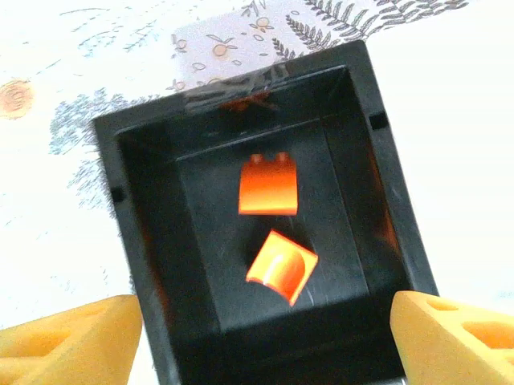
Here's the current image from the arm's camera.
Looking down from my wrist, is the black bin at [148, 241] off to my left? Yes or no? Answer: Yes.
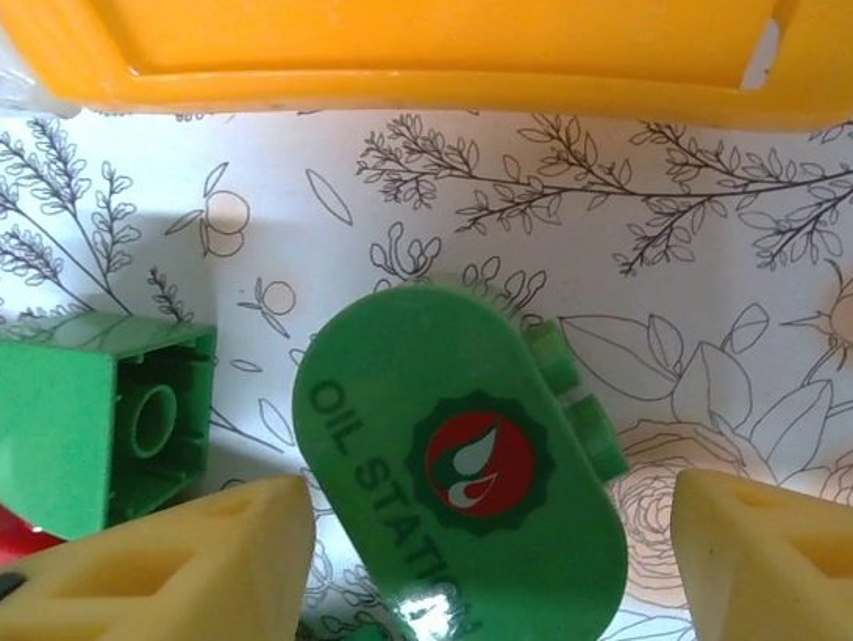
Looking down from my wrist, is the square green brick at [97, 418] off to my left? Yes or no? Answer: Yes.
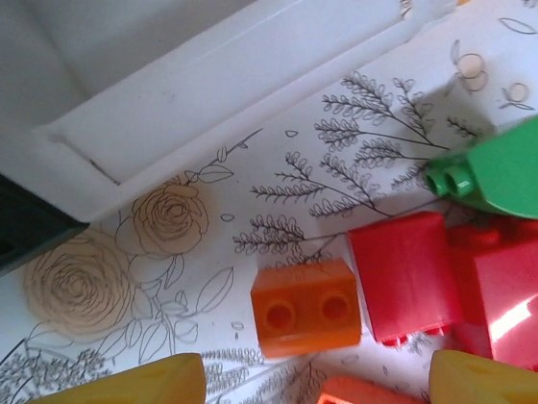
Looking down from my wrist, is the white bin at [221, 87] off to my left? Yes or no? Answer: Yes.
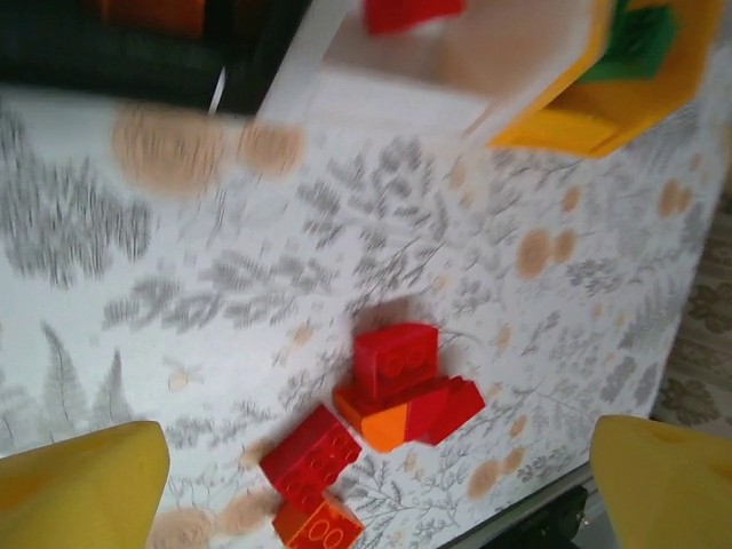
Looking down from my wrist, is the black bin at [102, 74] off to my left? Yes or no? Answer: Yes.
